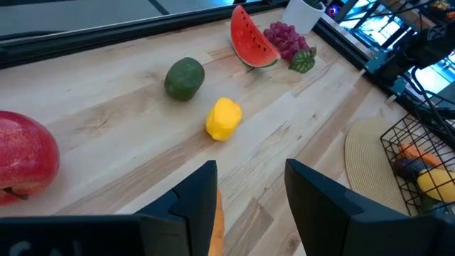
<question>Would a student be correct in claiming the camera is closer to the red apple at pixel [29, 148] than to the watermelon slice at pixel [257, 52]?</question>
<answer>yes</answer>
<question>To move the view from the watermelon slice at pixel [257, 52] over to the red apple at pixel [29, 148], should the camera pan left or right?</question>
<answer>left</answer>
